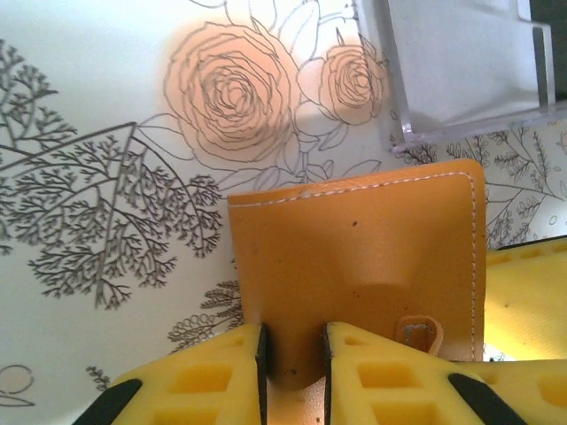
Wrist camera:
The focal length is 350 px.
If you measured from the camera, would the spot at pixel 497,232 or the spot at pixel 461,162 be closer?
the spot at pixel 461,162
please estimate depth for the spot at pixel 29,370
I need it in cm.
8.3 centimetres
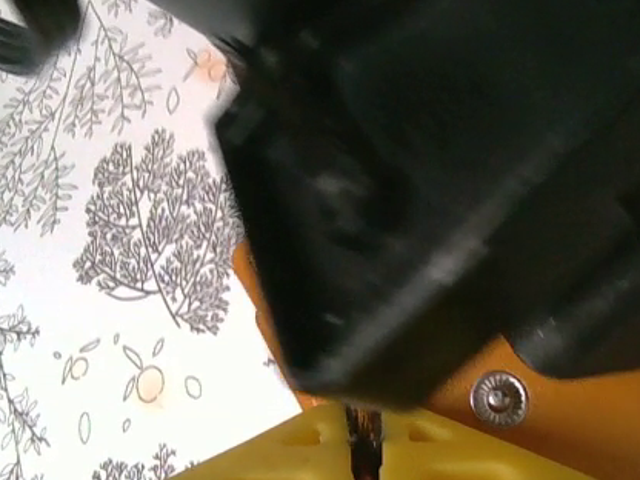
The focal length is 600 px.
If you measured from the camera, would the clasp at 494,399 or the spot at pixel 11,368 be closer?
the clasp at 494,399
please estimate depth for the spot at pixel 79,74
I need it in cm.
21.9 centimetres
